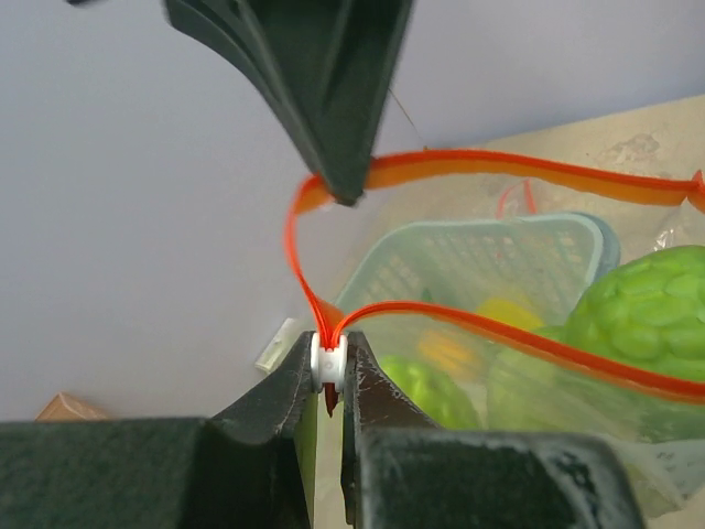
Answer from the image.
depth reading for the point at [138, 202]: 68.0 centimeters
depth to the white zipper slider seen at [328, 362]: 12.0 centimeters
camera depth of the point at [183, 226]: 72.6 centimeters
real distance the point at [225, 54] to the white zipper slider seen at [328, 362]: 14.5 centimeters
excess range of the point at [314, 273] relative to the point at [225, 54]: 71.0 centimeters
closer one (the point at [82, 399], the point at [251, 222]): the point at [82, 399]
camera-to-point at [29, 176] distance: 59.1 centimeters
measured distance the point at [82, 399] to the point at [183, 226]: 30.7 centimeters
